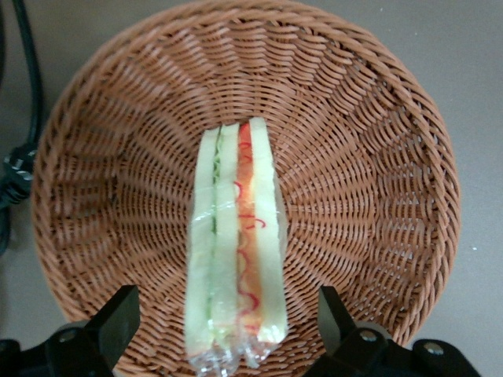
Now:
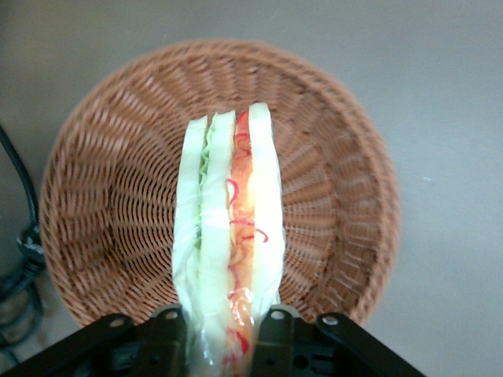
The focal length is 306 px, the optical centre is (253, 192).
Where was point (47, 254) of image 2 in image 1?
[35, 188]
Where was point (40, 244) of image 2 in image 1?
[30, 172]
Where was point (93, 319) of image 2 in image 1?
[63, 277]
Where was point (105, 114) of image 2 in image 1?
[157, 50]
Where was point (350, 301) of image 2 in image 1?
hidden
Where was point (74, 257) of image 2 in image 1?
[65, 200]
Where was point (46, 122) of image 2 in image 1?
[81, 34]
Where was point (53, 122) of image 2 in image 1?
[89, 36]
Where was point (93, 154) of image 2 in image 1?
[125, 91]
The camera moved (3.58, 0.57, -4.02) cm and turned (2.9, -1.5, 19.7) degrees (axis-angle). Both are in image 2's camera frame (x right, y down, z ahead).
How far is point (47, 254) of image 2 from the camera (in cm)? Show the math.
Match in image 1: (35, 188)
Lens distortion: small
Corrected for the turn = (35, 188) rotated by (-2.9, 1.5, -19.7) degrees = (59, 275)
Disparity in y = 275 − 254 = 21 px
Pixels from centre = 275 − 192 = 83 px
Depth = (focal length × move down − pixels from centre × move ahead) ÷ disparity = (306 × 0.57 − 83 × (-4.02)) ÷ 21 = (174.42 − (-333.66)) ÷ 21 = 508.08 ÷ 21 = 24.2 cm
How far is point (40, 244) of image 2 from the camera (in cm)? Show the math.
Match in image 1: (30, 172)
Lens distortion: small
Corrected for the turn = (30, 172) rotated by (-2.9, 1.5, -19.7) degrees = (50, 261)
Disparity in y = 261 − 244 = 17 px
Pixels from centre = 261 − 192 = 69 px
Depth = (focal length × move down − pixels from centre × move ahead) ÷ disparity = (306 × 0.57 − 69 × (-4.02)) ÷ 17 = (174.42 − (-277.38)) ÷ 17 = 451.8 ÷ 17 = 26.6 cm
